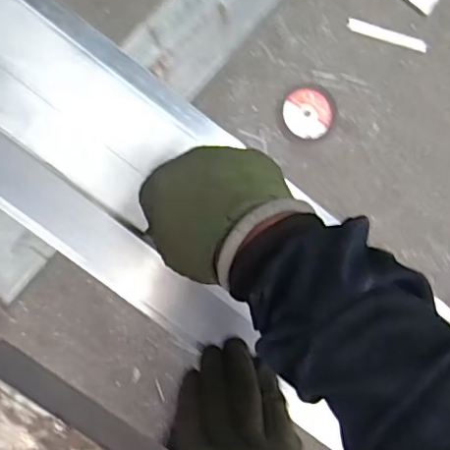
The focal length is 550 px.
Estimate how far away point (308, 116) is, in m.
0.993
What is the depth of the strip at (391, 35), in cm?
100.4
